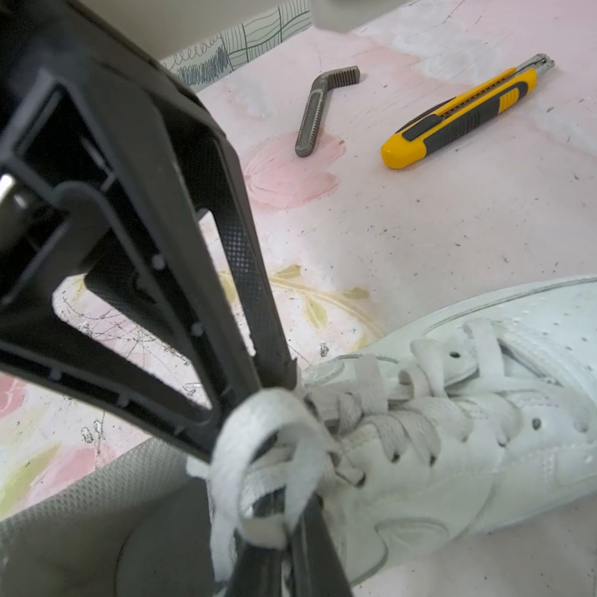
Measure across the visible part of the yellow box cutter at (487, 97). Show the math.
Physical size: about 15.9 cm
Edge pixels: (383, 158), (552, 60)
Size in pixels = sqrt((552 - 383)^2 + (158 - 60)^2) = 195 px
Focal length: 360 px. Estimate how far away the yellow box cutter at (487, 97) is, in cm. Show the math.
Depth = focal length * physical size / size in pixels = 360 * 15.9 / 195 = 29.4 cm
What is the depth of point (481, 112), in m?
0.293
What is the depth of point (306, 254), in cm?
29.0
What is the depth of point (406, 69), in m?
0.382
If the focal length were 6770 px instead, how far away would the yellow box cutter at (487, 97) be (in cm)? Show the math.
Depth = focal length * physical size / size in pixels = 6770 * 15.9 / 195 = 552.0 cm
